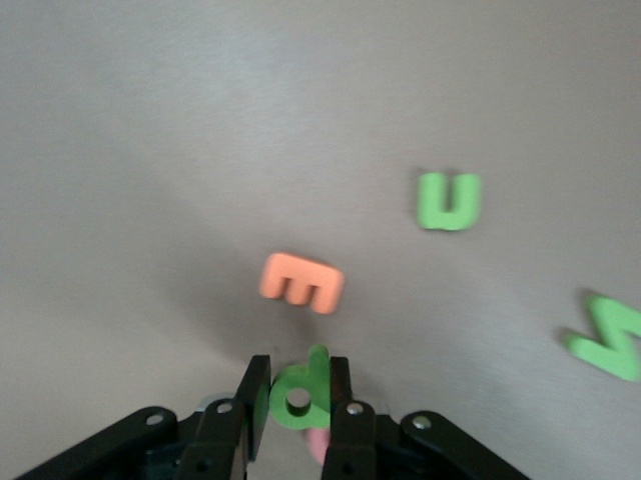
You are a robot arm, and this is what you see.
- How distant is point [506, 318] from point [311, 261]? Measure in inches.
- 3.7 inches
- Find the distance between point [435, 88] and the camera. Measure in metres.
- 0.169 metres
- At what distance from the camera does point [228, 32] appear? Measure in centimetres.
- 16.5 centimetres
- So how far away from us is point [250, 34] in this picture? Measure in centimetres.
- 16.5 centimetres
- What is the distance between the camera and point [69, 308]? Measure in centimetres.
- 17.4 centimetres
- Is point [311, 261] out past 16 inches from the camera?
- nope
